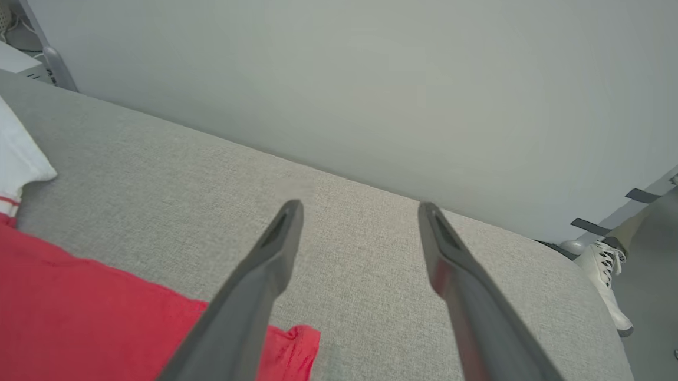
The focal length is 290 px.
Tell me how far into the scene pixel (539, 33) sits, measured from the camera.
318 mm.
Based on this photo, what's the distance between pixel (299, 32) and pixel (563, 294)?
472 mm.
Does pixel (121, 89) fall at a range of less than 400 mm from the camera?
No.
What distance is pixel (652, 252) from the camera at?
1043 mm.
How far is pixel (206, 113) away from pixel (652, 252)?
1608 mm.
Tell me how far it is between pixel (229, 337) and pixel (121, 89).
791 mm.
What's the camera depth reading for pixel (299, 32)?
412 mm.
